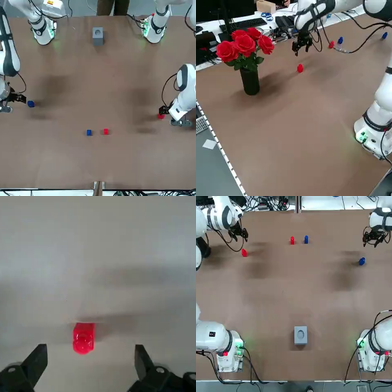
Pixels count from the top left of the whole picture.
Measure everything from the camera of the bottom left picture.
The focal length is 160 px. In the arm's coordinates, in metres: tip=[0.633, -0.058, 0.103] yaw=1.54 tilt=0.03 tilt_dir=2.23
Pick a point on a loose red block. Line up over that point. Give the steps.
Loose red block: pixel (84, 337)
Spot straight below the gripper: (94, 321)
Gap right in the picture ~ -0.015 m
Gap up in the picture ~ -0.015 m
Picture right, in the arm's axes = (cos(yaw), sin(yaw)) = (cos(1.54), sin(1.54)) = (0.031, 1.000)
Picture up, in the arm's axes = (-sin(yaw), cos(yaw)) = (-1.000, 0.031)
Move = gap right * picture right + gap up * picture up = -0.015 * (0.031, 1.000) + (-0.015) * (-1.000, 0.031) = (0.015, -0.015) m
Goal = tip + move = (0.633, -0.058) + (0.015, -0.015) = (0.648, -0.073) m
Length of the move = sqrt(0.015**2 + (-0.015)**2) = 0.021 m
Lined up to begin with (within 0.02 m)? 0.021 >= 0.02, so no
